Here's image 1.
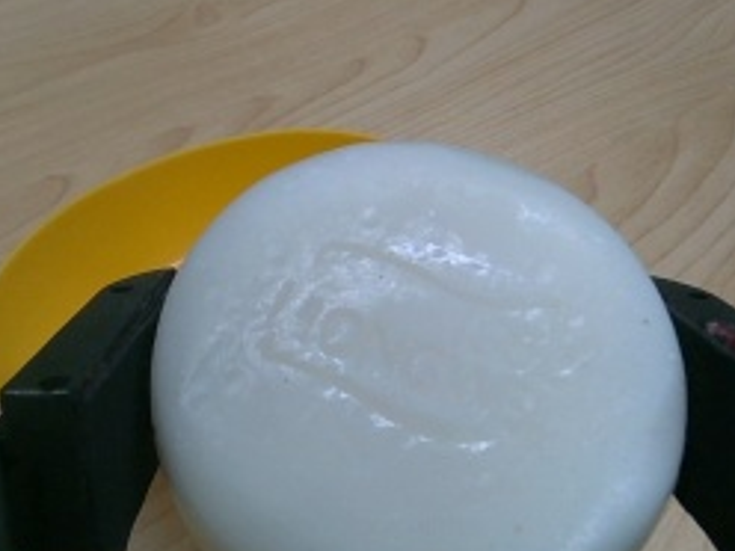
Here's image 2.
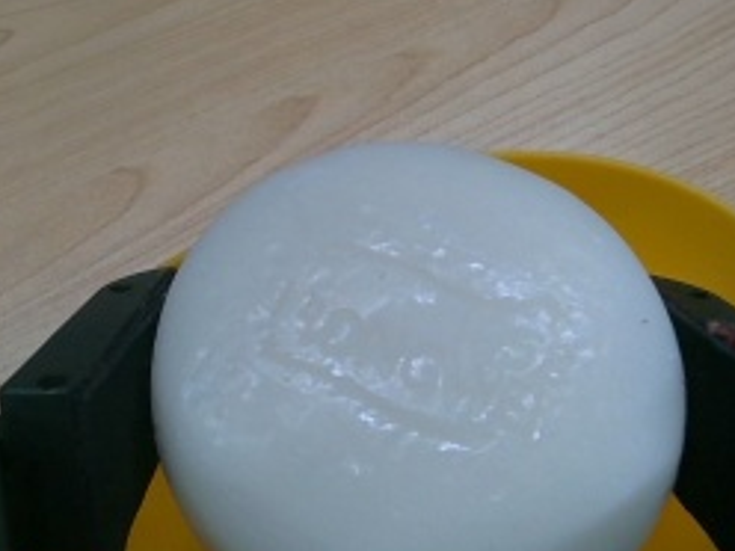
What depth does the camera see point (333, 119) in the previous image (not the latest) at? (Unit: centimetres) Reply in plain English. 26.3 cm or so.
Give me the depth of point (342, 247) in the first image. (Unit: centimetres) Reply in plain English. Point (342, 247) in the first image sits about 7.7 cm away.
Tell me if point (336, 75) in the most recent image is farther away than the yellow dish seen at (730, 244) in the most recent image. yes
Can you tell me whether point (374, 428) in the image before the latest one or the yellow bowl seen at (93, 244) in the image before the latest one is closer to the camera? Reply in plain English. It's point (374, 428) in the image before the latest one.
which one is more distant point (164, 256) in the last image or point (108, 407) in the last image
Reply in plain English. Point (164, 256) in the last image, I'd say.
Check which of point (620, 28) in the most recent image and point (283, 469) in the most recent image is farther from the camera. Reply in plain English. It would be point (620, 28) in the most recent image.
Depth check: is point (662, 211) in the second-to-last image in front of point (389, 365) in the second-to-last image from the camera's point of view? no
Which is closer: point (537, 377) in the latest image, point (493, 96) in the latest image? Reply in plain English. Should be point (537, 377) in the latest image.
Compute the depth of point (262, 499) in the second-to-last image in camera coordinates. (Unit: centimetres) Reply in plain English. Point (262, 499) in the second-to-last image sits about 6.7 cm away.
